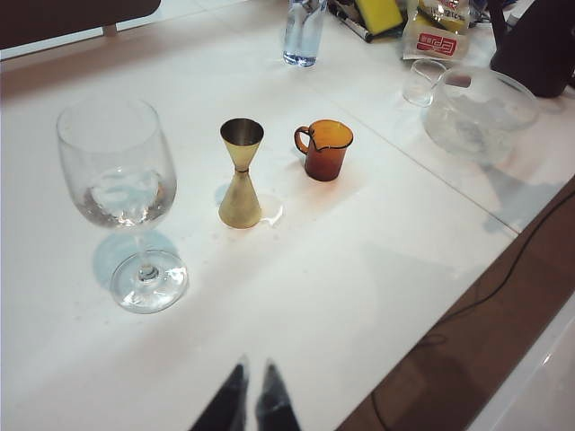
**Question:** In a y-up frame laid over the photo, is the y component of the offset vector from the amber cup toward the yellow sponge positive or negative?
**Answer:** positive

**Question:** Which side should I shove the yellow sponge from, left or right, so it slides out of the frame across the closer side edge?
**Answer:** left

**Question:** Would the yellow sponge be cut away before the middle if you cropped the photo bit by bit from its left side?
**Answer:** no

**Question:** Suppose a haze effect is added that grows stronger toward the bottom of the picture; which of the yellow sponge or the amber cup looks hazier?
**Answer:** the amber cup

